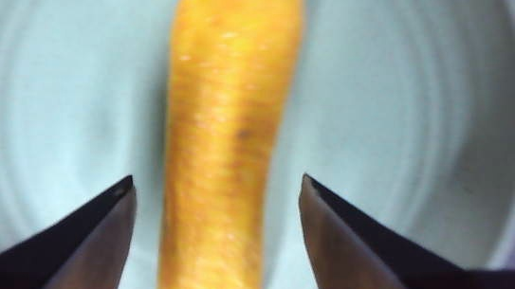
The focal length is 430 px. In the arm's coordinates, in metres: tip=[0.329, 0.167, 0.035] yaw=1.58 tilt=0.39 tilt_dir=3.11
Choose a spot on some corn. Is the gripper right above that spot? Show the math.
Corn: pixel (225, 153)
Where the gripper would land: (218, 186)
Gap right in the picture: about 0.001 m
Gap up in the picture: about 0.012 m
Picture right, in the arm's axes = (cos(yaw), sin(yaw)) = (cos(1.58), sin(1.58)) = (-0.009, 1.000)
Picture up, in the arm's axes = (-sin(yaw), cos(yaw)) = (-1.000, -0.009)
Move = gap right * picture right + gap up * picture up = 0.001 * (-0.009, 1.000) + 0.012 * (-1.000, -0.009) = (-0.012, 0.001) m
Target = tip + move = (0.329, 0.167) + (-0.012, 0.001) = (0.317, 0.168) m
Length of the move = sqrt((-0.012)^2 + 0.001^2) = 0.012 m
Lined up (within 0.02 m)? 0.012 < 0.02, so yes
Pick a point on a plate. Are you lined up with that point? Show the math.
Plate: pixel (22, 67)
Where the gripper would land: (218, 186)
Gap right in the picture: about -0.069 m
Gap up in the picture: about 0.038 m
Picture right, in the arm's axes = (cos(yaw), sin(yaw)) = (cos(1.58), sin(1.58)) = (-0.009, 1.000)
Picture up, in the arm's axes = (-sin(yaw), cos(yaw)) = (-1.000, -0.009)
Move = gap right * picture right + gap up * picture up = -0.069 * (-0.009, 1.000) + 0.038 * (-1.000, -0.009) = (-0.037, -0.069) m
Target = tip + move = (0.329, 0.167) + (-0.037, -0.069) = (0.292, 0.098) m
Length of the move = sqrt((-0.037)^2 + (-0.069)^2) = 0.078 m
Lined up (within 0.02 m)? 0.078 >= 0.02, so no
